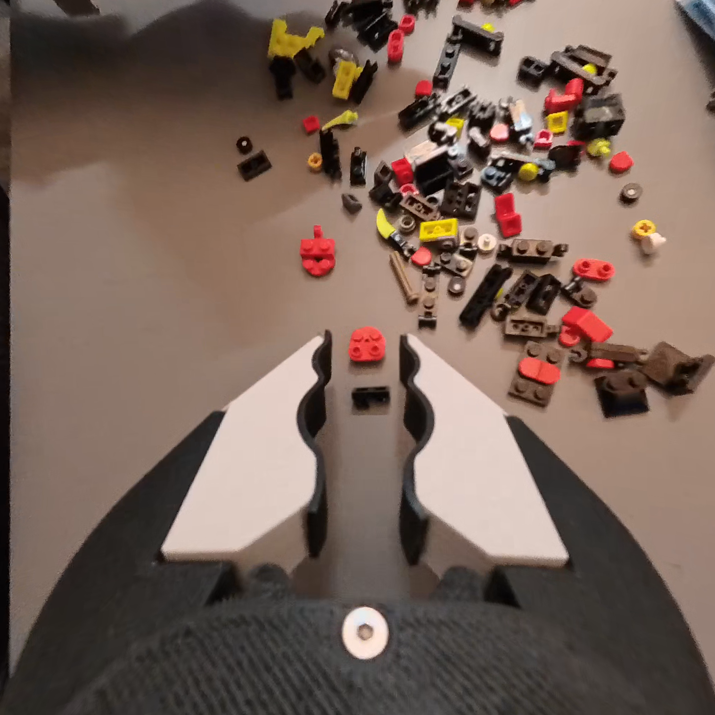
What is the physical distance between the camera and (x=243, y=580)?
0.06 m

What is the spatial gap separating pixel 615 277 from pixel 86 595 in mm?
197

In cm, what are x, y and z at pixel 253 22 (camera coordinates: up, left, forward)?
(19.3, 5.9, 23.0)

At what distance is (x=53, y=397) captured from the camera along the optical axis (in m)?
0.19

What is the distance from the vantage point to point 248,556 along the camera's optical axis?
0.205 ft

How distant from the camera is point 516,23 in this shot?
0.656 feet

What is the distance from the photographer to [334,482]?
0.16 metres

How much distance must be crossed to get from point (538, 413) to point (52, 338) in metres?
0.24

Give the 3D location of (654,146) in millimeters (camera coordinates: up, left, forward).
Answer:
(95, -135, 172)

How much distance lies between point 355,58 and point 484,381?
183 mm

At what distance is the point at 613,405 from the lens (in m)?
0.14

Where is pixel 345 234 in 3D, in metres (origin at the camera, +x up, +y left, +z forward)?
(0.058, 0.005, 0.188)

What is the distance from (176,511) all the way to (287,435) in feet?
0.09

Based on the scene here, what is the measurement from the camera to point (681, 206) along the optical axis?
0.536 ft

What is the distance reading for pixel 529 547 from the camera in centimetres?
6.2

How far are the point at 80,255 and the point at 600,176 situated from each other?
0.865 ft

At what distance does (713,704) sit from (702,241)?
17.8 cm

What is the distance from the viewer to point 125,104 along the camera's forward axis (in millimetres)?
231
